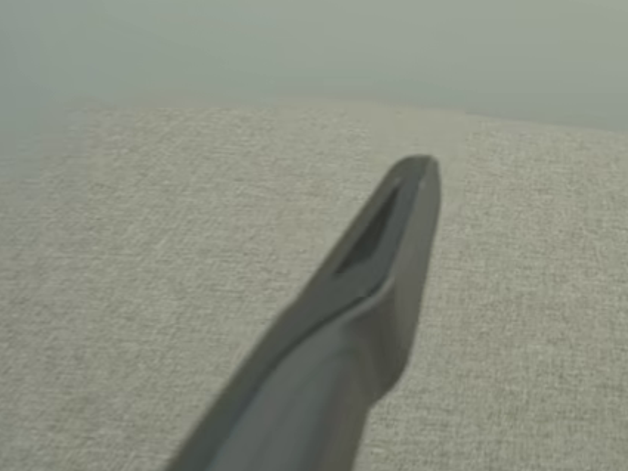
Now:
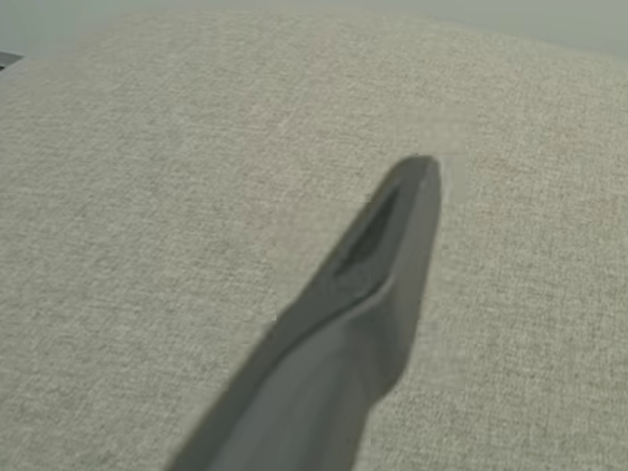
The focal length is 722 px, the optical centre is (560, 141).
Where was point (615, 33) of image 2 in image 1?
[545, 84]
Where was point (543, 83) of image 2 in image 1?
[449, 165]
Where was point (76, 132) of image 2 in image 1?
out of view
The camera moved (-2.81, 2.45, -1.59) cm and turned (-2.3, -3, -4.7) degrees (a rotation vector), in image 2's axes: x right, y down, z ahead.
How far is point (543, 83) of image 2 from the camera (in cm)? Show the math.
In image 1: (449, 165)
Lens distortion: small
Corrected for the turn = (449, 165) rotated by (2.3, 3, 4.7) degrees = (487, 128)
Shift in x = 487 - 543 = -56 px
Pixels from centre = 487 - 560 = -73 px
Depth = (focal length * move right - pixels from centre * move ahead) / shift = (722 * (-2.81) - (-73) * (-1.59)) / (-56) = (-2028.82 - 116.07) / (-56) = -2144.89 / (-56) = 38.3 cm
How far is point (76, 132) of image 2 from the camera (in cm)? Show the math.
In image 1: out of view, so can't triangulate
Depth by eye: about 29.7 cm
